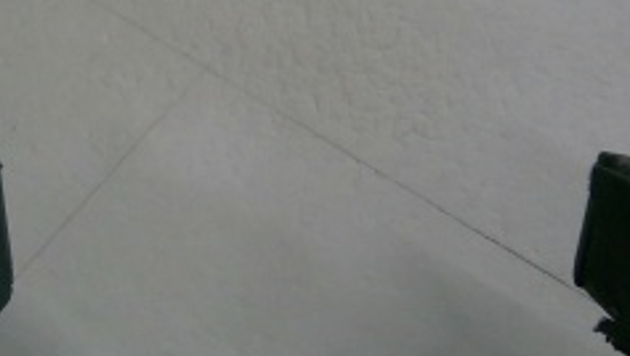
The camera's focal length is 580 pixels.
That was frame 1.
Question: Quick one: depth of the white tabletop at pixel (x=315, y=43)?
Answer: 16.2 cm

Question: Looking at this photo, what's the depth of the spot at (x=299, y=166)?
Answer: 14.7 cm

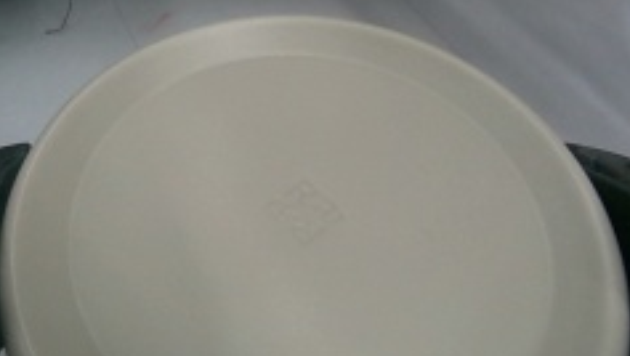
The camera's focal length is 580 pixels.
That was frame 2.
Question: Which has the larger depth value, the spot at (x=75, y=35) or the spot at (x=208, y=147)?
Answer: the spot at (x=75, y=35)

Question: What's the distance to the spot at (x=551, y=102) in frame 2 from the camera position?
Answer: 18.2 cm

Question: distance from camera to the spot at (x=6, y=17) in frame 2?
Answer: 18.6 cm

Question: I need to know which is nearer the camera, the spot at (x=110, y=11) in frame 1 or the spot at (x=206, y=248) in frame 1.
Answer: the spot at (x=206, y=248) in frame 1

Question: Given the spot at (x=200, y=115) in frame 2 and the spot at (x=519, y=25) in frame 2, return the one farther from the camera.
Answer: the spot at (x=519, y=25) in frame 2

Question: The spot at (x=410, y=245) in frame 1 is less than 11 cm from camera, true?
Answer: no

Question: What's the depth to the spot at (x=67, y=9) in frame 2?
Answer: 19.0 cm

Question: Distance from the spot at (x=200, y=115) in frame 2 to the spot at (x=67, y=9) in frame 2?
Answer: 13.9 cm

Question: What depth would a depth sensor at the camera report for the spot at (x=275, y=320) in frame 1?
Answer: 13.2 cm

